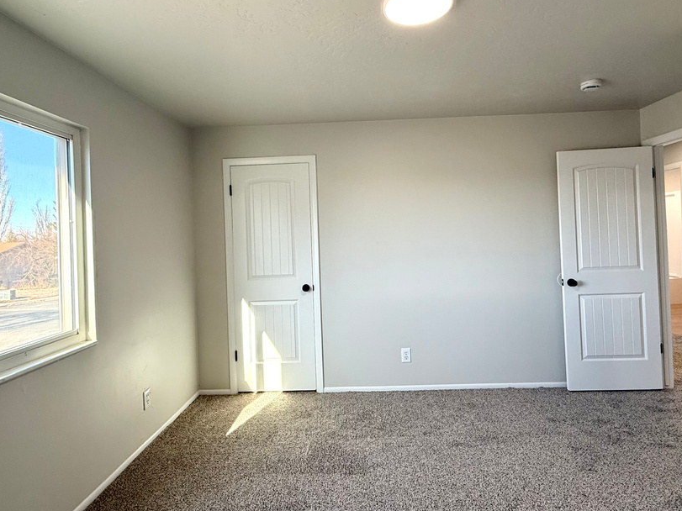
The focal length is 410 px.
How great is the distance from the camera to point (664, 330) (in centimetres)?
340

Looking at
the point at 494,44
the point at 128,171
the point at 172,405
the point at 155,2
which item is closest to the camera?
the point at 155,2

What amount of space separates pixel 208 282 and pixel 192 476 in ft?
5.43

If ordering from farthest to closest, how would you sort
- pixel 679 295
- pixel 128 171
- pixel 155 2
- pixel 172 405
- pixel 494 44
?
pixel 679 295, pixel 172 405, pixel 128 171, pixel 494 44, pixel 155 2

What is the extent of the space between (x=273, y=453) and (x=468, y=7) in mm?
2716

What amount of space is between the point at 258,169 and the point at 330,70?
145 centimetres

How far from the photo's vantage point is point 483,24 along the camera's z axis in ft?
6.17

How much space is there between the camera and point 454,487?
2.26m

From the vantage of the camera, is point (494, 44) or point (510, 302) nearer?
point (494, 44)

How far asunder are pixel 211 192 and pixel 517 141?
274 centimetres

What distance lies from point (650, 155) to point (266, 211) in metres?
3.26

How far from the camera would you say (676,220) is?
5.71 metres

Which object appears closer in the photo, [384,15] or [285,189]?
[384,15]

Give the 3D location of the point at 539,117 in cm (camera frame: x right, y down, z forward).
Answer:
(173, -121, 348)

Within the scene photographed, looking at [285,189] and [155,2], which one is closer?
[155,2]

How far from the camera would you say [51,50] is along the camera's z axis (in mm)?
2002

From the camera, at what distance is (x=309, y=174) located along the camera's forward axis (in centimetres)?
361

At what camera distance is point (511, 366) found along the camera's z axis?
142 inches

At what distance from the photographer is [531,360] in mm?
3603

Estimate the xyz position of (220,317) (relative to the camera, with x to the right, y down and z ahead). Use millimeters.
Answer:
(-1075, 543, 3745)

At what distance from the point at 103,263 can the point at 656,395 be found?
414 cm

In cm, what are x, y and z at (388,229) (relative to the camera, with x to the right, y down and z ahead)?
(42, -24, 363)

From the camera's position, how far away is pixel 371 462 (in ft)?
8.35
